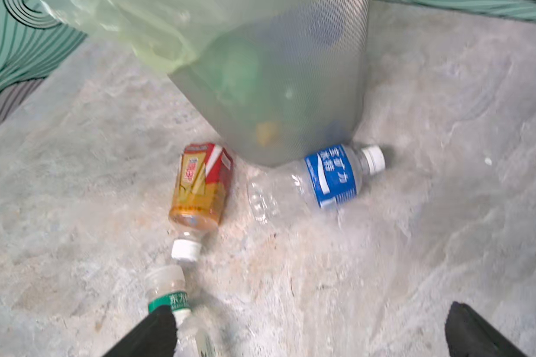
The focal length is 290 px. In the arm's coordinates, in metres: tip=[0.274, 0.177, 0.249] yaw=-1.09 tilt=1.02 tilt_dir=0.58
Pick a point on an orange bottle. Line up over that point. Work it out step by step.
Orange bottle: at (204, 178)
Spot straight below the gripper: (342, 335)
Offset right in the picture ~ -0.153 m
Offset up in the picture ~ 0.152 m
Picture right, in the arm's axes = (cos(yaw), sin(yaw)) = (cos(-1.09), sin(-1.09)) = (0.462, -0.887)
Picture up, in the arm's axes = (-sin(yaw), cos(yaw)) = (0.887, 0.462)
Move = offset right * picture right + offset up * picture up = -0.153 * (0.462, -0.887) + 0.152 * (0.887, 0.462) = (0.064, 0.206) m
Target = tip + move = (0.274, 0.177) + (0.064, 0.206) = (0.338, 0.383) m
Length of the move = sqrt(0.064**2 + 0.206**2) = 0.216 m
Lined up before the move (within 0.02 m)? 0.216 >= 0.02, so no
